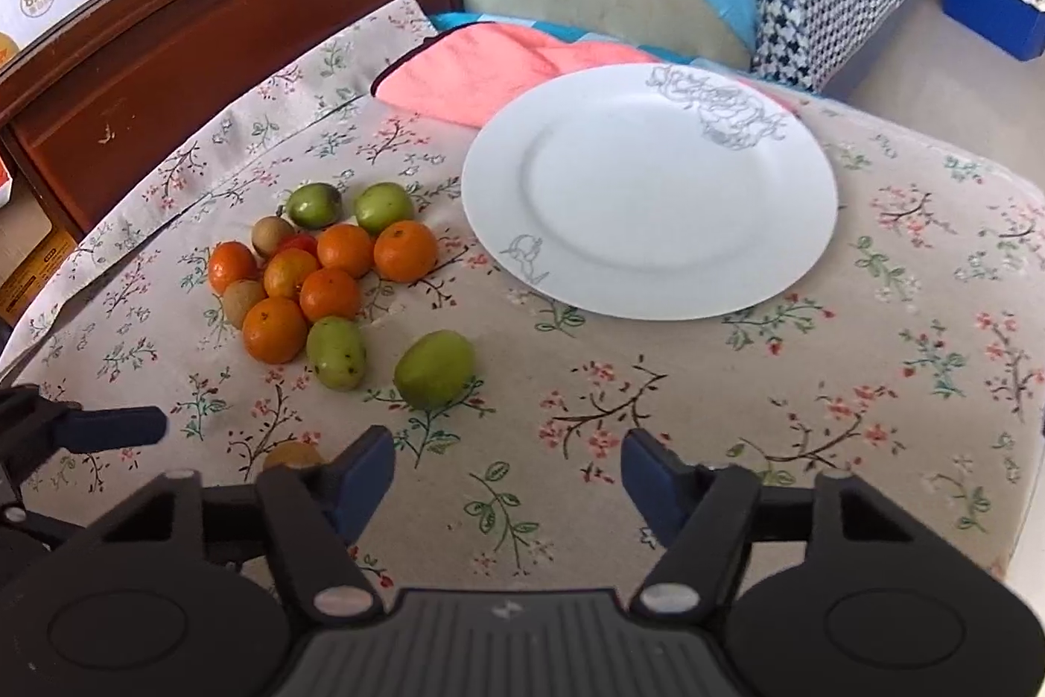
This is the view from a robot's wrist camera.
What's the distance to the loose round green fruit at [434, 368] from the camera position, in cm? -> 22.1 cm
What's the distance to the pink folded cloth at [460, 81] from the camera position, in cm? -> 37.3 cm
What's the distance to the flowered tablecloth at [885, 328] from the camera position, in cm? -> 21.9 cm
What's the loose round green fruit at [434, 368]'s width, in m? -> 0.036 m
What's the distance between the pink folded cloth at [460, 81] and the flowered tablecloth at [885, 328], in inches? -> 12.3 in
